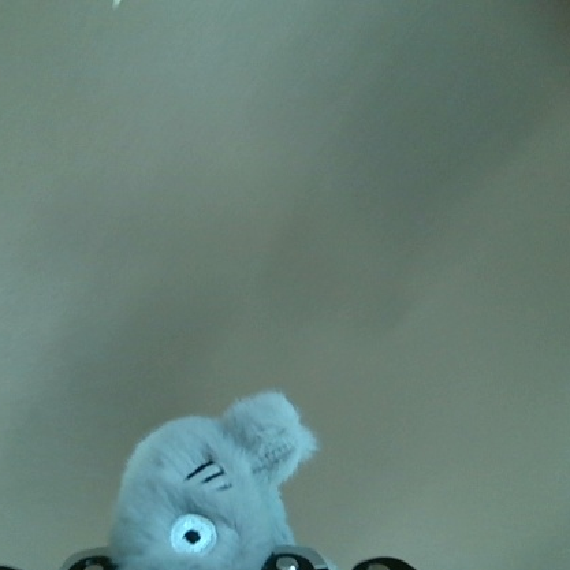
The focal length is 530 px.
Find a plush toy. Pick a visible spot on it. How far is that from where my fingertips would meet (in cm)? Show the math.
Where the fingertips would meet: at (196, 522), depth: about 16.4 cm
Plush toy: at (198, 520), depth: about 12.3 cm
Ahead = object depth - fingertip depth = 12.3 - 16.4 = -4.1 cm
Right of the fingertips: about 0.3 cm
Down from the fingertips: about -1.6 cm
Straight-line distance = sqrt(ahead^2 + right^2 + down^2) = sqrt((-4.1)^2 + 0.3^2 + (-1.6)^2) = 4.4 cm
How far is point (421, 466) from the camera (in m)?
0.338
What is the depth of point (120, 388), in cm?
30.0
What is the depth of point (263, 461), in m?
0.146
